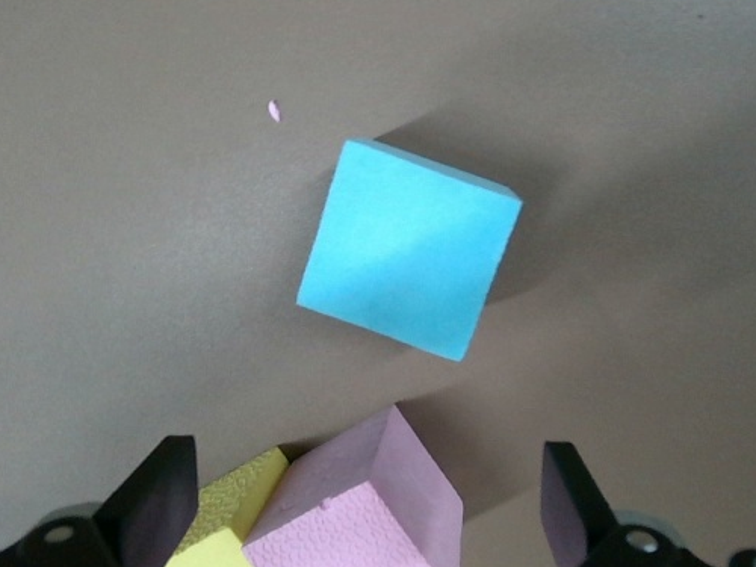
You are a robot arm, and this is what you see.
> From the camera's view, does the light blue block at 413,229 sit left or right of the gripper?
right
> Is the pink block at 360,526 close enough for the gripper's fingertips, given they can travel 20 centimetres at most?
Yes.
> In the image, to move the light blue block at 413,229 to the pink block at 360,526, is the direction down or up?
down
